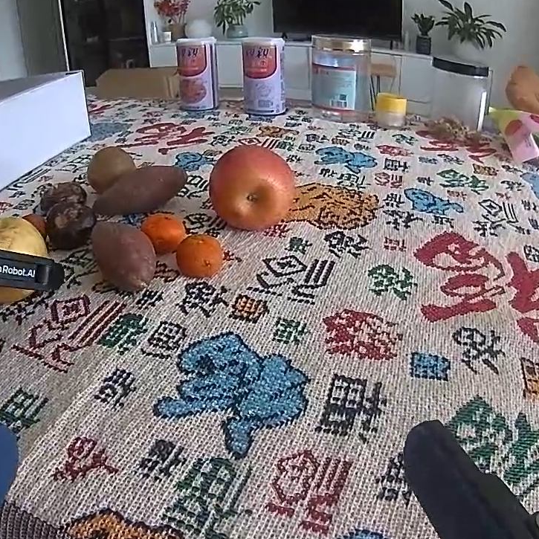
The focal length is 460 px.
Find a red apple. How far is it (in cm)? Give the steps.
Position in the image: (252, 181)
Opposite edges: (209, 187), (295, 187)
Size in pixels = 295 - 209 = 86 px
Actual size ~ 6.6 cm
Depth = focal length * actual size / size in pixels = 460 * 6.6 / 86 = 35.3 cm
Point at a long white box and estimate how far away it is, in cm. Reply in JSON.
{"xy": [37, 114], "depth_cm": 51.1}
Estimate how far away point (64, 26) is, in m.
3.20
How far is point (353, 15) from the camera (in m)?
2.47
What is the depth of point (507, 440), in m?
0.18
